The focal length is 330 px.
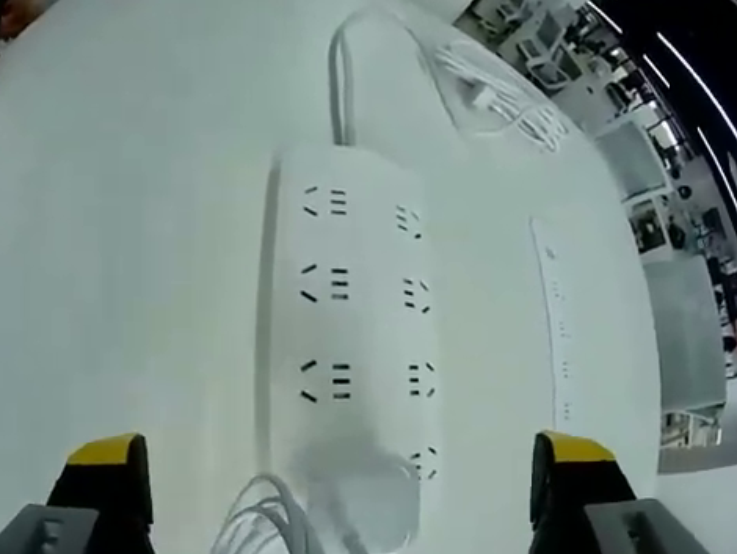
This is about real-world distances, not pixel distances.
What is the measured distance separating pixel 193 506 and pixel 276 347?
0.087 meters

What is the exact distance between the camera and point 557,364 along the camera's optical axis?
0.272 meters

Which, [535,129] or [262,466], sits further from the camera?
[535,129]

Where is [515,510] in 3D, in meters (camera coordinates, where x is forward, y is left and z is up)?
(0.197, -0.123, -0.183)

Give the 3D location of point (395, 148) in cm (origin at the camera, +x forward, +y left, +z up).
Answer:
(24.5, -2.3, 10.0)

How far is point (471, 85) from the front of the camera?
0.355m

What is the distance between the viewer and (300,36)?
24.6cm

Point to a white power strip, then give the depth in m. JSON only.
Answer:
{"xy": [347, 333], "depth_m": 0.142}

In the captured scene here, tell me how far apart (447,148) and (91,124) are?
0.928ft

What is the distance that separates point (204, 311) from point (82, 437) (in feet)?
0.289

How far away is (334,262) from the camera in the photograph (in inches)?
5.99

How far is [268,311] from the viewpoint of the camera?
0.515ft

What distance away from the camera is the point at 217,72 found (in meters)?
0.188

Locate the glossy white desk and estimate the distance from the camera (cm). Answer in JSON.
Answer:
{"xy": [77, 267], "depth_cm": 11.3}

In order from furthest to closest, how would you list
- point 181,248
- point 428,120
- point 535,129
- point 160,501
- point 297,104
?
point 535,129 → point 428,120 → point 297,104 → point 181,248 → point 160,501

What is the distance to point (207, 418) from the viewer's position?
12.6 centimetres

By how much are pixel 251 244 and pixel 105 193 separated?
88 millimetres

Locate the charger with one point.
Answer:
(367, 506)

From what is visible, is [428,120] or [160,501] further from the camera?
[428,120]

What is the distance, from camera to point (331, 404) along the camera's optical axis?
0.129 m
